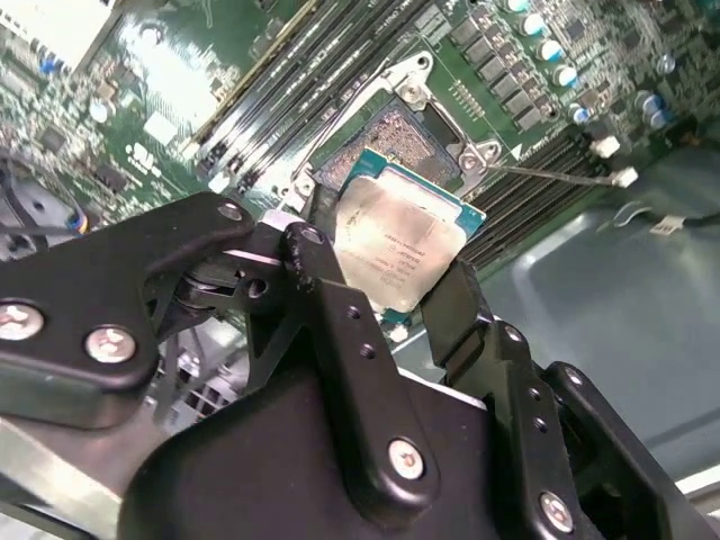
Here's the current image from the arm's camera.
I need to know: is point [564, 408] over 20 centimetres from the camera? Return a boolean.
False
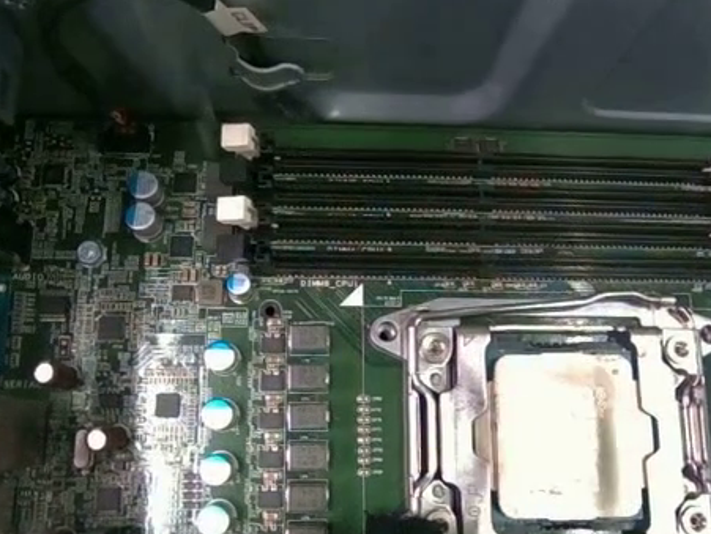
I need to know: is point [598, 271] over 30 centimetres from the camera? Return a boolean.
False
